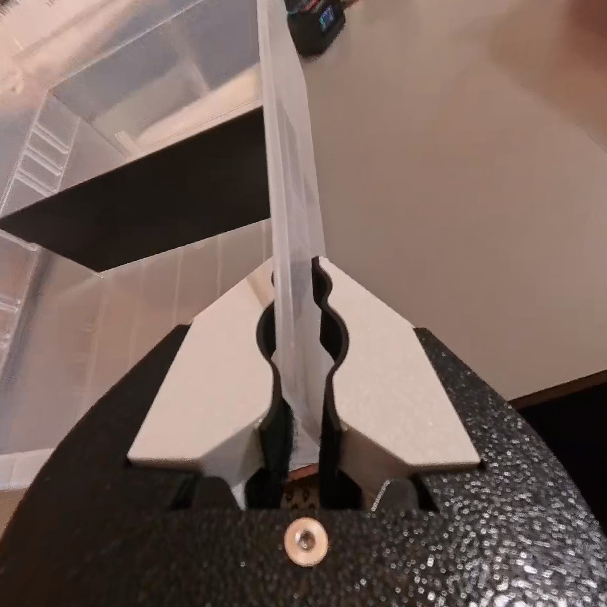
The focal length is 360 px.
The depth of the lit screen at (x=328, y=15) is 465 mm.
The point at (x=437, y=179) is at a depth of 305 mm.
Of the point at (x=110, y=331) and the point at (x=493, y=458), the shallower in depth is the point at (x=493, y=458).
For the point at (x=274, y=45) versus the point at (x=462, y=313), the deeper object is the point at (x=462, y=313).
